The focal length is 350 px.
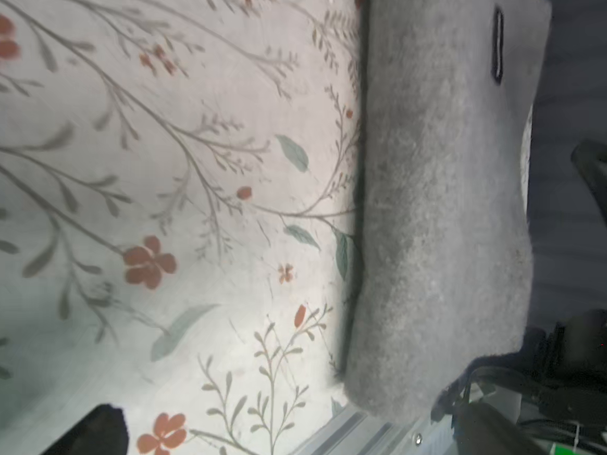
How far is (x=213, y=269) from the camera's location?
142 millimetres

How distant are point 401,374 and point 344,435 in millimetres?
64

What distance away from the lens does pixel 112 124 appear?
0.355 feet

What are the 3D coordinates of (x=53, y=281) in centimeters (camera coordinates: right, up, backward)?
(-7.4, -1.5, -10.1)

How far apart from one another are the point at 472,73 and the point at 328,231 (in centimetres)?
11.9

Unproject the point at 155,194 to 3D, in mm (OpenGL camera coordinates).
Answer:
(-52, 11, -121)

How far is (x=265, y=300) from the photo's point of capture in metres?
0.165

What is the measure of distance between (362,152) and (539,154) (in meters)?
0.502

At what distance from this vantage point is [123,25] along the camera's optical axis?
0.354 feet

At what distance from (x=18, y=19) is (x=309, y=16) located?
121 mm

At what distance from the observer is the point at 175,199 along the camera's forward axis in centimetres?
12.7

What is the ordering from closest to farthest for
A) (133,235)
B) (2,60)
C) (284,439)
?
(2,60)
(133,235)
(284,439)

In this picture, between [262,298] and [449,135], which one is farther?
[449,135]

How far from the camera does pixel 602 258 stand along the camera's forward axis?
541 millimetres

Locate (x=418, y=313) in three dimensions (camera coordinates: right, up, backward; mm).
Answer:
(62, -44, -196)

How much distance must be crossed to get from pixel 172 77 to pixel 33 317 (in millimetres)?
84

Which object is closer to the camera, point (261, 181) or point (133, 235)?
point (133, 235)

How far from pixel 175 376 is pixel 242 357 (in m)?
0.032

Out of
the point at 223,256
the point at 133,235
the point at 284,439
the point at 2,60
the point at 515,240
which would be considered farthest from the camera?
the point at 515,240

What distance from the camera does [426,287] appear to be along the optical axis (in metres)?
0.197

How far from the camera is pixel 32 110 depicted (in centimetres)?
9.3

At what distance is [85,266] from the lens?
106mm
